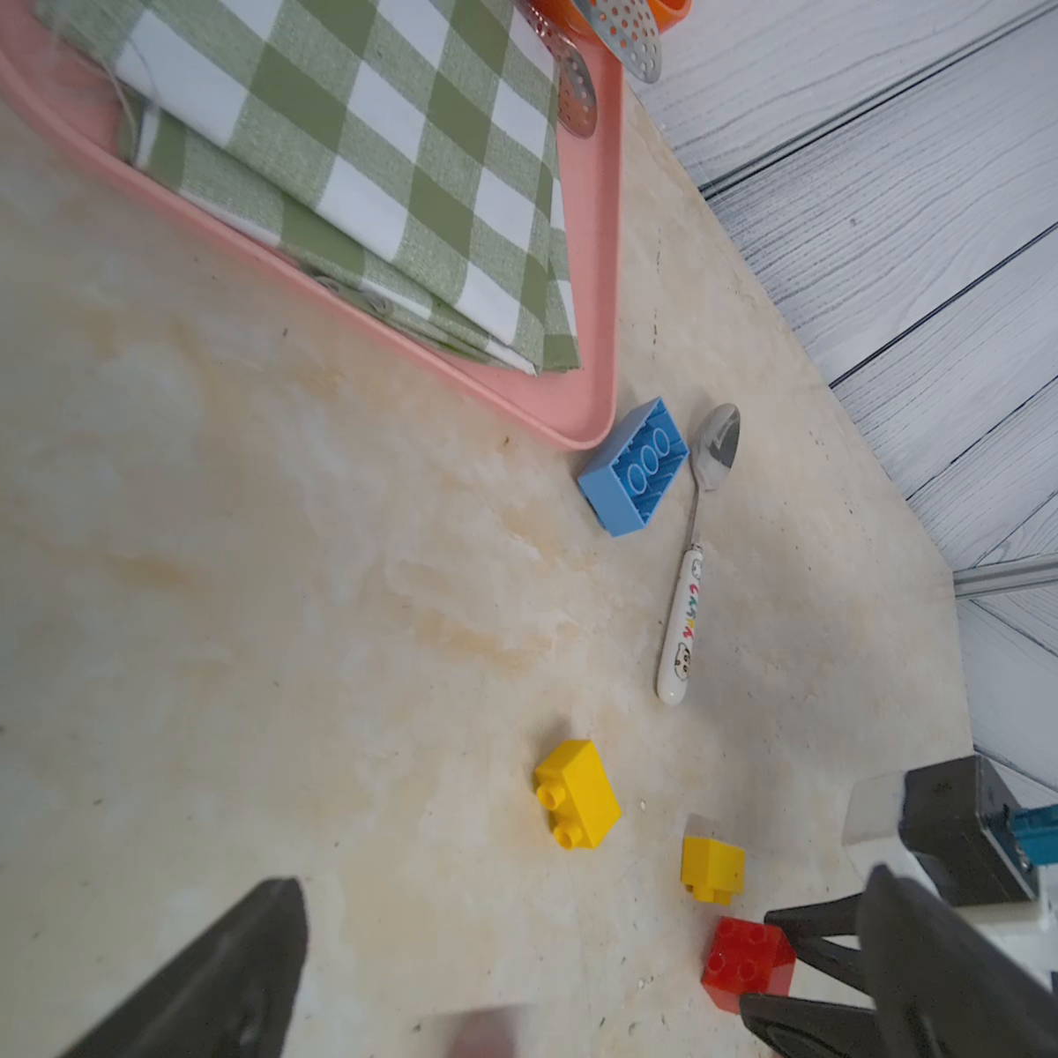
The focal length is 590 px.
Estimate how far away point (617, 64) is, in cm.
35.2
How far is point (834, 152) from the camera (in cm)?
44.2
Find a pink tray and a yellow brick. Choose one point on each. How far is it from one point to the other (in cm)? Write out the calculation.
Pink tray: pixel (48, 78), depth ≈ 14.5 cm
Yellow brick: pixel (577, 791), depth ≈ 21.8 cm
Difference across the image ≈ 22.9 cm
Depth difference = 21.8 - 14.5 = 7.3 cm
Total distance = √(difference across the image² + depth difference²) = √(22.9² + 7.3²) = 24.0 cm
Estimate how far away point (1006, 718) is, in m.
0.778
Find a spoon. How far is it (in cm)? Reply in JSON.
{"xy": [718, 435], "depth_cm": 35.6}
